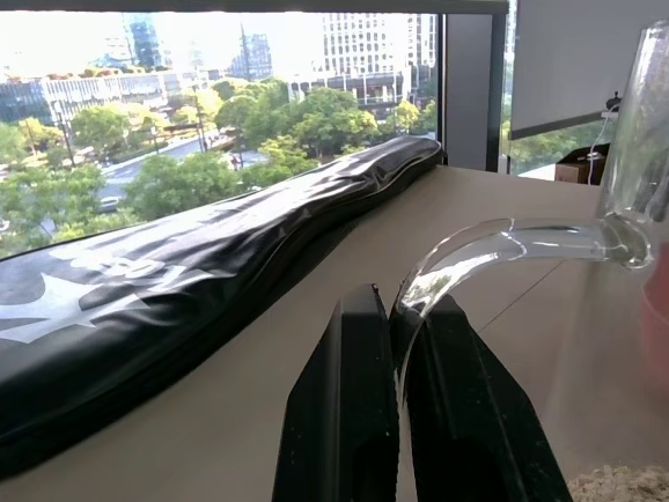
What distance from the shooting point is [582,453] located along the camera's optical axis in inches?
5.96

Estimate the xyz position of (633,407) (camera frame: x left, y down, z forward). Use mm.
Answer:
(-104, 55, 157)

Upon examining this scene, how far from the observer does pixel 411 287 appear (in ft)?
0.275

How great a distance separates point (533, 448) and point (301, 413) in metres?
0.031

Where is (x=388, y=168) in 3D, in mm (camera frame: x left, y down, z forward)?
(-59, -88, 498)

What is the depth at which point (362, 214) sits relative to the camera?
0.441 metres

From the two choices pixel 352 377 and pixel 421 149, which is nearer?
pixel 352 377

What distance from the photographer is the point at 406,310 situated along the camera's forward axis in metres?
0.080

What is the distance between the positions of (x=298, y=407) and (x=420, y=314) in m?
0.026

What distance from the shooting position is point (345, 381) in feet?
0.209

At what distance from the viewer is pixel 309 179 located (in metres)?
0.475

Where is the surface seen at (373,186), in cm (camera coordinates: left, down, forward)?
(-3.9, -6.3, 45.8)

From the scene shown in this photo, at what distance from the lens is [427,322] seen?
76mm

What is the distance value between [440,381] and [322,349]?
19 mm

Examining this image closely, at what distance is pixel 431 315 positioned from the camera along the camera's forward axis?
0.252ft

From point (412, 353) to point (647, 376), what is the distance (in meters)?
0.134

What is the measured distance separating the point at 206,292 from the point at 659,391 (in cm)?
21.2

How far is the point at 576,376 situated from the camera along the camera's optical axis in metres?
0.170

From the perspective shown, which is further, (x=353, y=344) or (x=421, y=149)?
(x=421, y=149)
